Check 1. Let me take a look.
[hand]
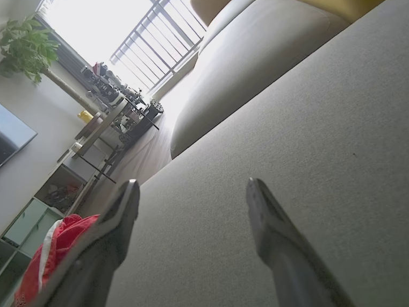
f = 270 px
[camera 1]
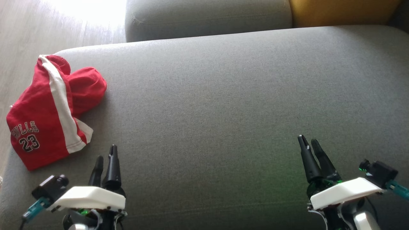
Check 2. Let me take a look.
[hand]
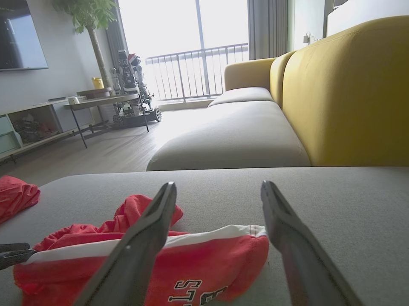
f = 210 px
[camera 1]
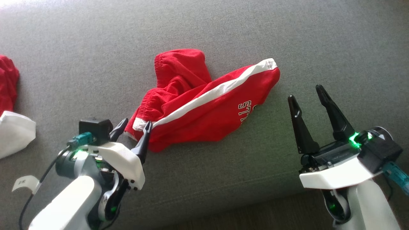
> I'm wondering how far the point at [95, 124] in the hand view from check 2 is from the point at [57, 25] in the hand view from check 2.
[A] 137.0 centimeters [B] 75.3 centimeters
A
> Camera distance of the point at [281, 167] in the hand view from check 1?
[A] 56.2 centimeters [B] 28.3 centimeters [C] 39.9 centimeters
B
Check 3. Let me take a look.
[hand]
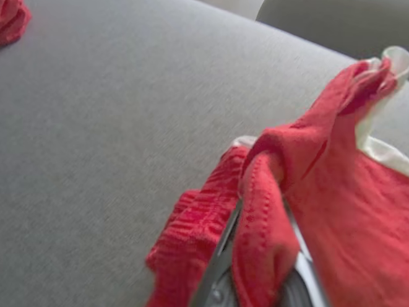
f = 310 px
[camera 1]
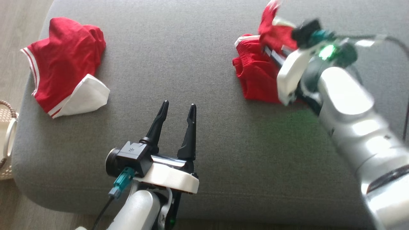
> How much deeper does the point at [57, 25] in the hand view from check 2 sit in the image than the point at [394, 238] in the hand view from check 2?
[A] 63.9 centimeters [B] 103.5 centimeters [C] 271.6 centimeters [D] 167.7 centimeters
C
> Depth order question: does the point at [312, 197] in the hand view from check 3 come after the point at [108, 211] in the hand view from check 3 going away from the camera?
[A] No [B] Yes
A
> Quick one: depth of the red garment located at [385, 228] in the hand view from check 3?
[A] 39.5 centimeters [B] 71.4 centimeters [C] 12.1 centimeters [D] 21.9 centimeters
C
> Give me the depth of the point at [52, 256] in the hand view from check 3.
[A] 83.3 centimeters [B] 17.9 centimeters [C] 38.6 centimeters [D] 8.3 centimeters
B
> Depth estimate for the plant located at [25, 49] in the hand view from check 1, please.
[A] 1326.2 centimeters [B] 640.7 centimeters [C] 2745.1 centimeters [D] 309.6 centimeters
D
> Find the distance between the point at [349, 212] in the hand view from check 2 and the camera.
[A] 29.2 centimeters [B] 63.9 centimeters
A
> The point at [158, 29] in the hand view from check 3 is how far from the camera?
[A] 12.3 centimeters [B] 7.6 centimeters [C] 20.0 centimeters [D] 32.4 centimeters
D
